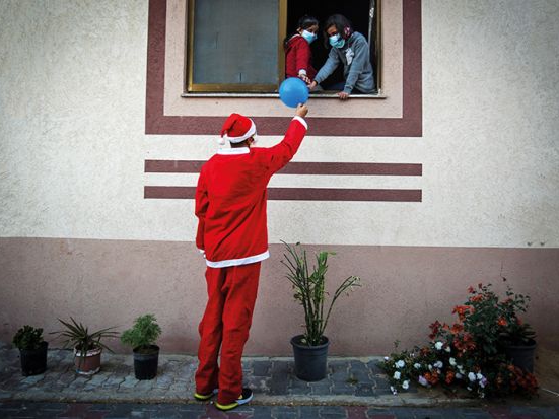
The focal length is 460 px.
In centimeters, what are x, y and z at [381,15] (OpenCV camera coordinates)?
(101, -192, 460)

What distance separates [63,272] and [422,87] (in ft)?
13.1

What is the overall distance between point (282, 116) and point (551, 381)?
3.37m

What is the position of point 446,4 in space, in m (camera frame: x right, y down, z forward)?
(1.64, -2.01, 4.56)

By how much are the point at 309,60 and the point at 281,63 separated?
29 cm

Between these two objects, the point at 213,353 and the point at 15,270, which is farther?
the point at 15,270

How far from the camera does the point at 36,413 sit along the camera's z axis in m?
3.48

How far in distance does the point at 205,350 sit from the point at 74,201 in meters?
2.14

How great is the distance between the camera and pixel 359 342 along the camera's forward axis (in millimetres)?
4508

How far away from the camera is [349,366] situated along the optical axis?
427cm

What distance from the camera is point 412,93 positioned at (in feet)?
14.9

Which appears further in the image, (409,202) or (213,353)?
(409,202)

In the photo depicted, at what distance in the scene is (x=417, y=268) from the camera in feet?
14.8

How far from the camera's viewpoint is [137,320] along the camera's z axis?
410cm

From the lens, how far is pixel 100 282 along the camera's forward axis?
15.1 ft

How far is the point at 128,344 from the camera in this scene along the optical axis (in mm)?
4016

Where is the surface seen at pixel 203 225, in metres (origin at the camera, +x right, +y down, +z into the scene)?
(-0.62, 0.13, 3.75)

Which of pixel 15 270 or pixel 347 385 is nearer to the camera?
pixel 347 385

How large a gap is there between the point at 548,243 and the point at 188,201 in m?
3.54

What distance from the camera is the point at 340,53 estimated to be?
185 inches

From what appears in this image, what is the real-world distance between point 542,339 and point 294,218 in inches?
105
